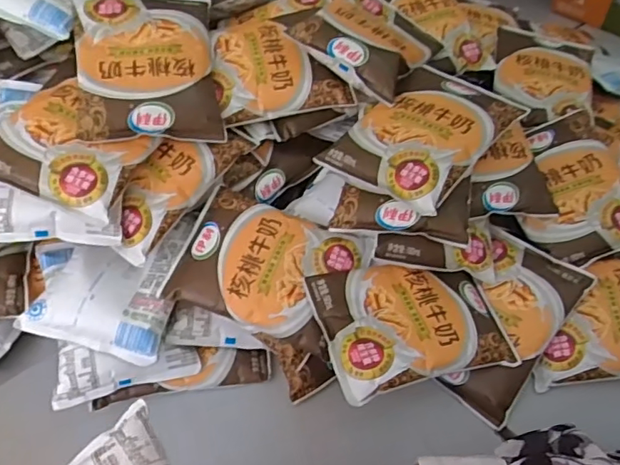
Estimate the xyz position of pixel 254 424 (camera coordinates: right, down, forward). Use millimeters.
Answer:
(-41, 143, 409)

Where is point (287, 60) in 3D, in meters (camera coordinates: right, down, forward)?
(-0.018, -0.136, 0.432)

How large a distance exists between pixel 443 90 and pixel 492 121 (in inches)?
2.08

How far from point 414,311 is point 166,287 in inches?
6.96

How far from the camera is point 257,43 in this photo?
435 mm

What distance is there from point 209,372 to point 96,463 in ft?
0.50

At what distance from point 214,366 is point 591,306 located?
0.28 metres

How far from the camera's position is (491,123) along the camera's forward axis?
0.38 metres

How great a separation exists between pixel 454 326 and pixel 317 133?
217 millimetres

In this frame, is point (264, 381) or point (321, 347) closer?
point (321, 347)

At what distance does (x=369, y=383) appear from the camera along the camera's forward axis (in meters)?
0.34

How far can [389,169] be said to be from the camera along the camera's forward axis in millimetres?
371

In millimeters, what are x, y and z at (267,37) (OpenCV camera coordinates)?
(-34, -155, 439)

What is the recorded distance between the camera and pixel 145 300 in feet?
1.30

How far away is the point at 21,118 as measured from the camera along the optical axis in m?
0.38

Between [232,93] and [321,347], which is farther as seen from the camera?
[232,93]

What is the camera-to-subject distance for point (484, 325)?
381 mm

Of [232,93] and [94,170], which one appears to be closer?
[94,170]

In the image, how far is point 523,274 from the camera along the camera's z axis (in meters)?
0.40

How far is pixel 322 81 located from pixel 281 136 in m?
0.06

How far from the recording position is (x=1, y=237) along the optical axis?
0.38 metres
